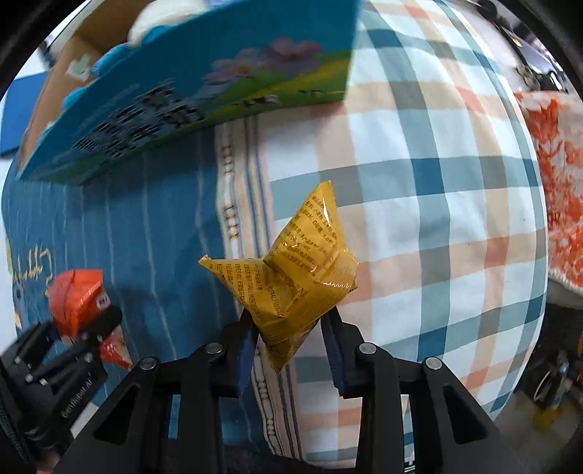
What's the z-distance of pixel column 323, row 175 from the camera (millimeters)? That's 137 mm.
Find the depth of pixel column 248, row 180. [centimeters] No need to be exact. Close to 14 cm.
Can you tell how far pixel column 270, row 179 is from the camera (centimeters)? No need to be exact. Around 14 cm.
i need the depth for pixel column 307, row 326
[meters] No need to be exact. Approximately 0.09 m.
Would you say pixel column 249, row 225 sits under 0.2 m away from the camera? yes
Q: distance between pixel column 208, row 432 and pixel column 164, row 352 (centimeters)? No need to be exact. I get 17 cm.
